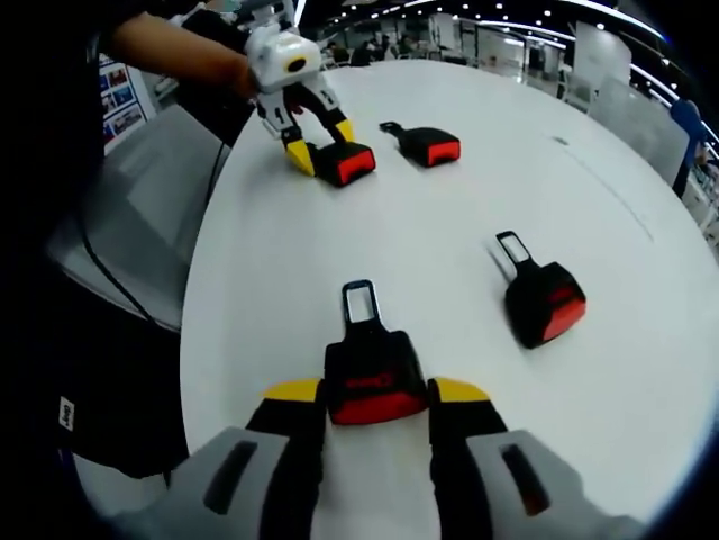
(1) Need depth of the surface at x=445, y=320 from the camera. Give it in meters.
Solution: ~0.142 m
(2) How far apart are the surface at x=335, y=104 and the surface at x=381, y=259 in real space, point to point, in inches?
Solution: ~8.6 in
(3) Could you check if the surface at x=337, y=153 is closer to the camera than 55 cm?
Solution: yep
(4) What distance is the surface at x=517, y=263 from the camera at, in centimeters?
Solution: ~14.1 cm
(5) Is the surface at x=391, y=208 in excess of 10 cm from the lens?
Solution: yep
